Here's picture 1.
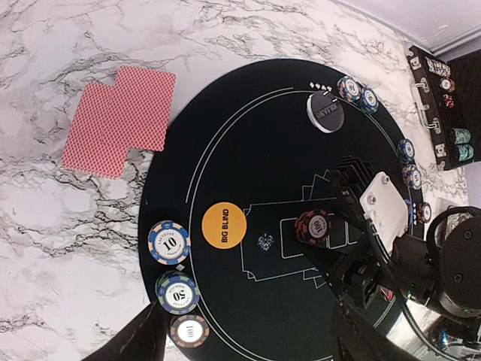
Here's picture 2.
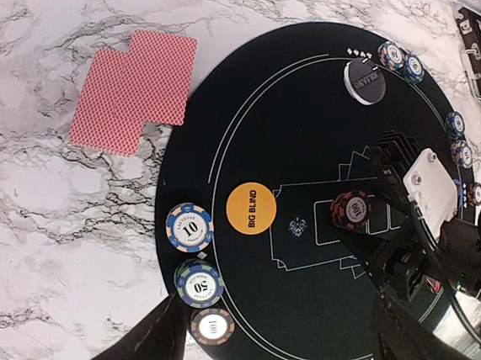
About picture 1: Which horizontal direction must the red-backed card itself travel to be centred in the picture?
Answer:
Right
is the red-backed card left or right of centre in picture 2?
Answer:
Left
